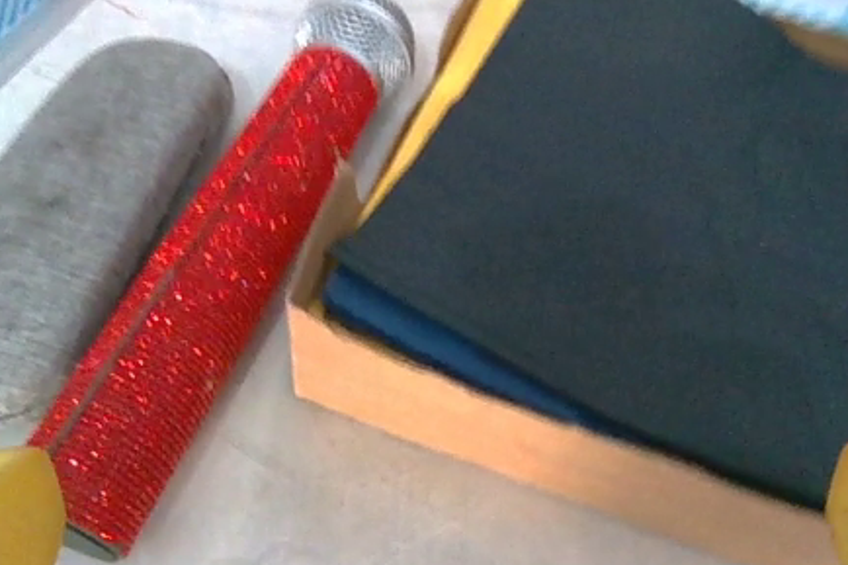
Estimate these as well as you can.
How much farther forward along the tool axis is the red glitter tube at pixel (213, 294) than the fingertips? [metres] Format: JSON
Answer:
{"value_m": 0.129}
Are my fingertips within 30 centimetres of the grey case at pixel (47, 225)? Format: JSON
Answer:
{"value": true}
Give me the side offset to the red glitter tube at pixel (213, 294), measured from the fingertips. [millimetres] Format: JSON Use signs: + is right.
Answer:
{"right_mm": -68}
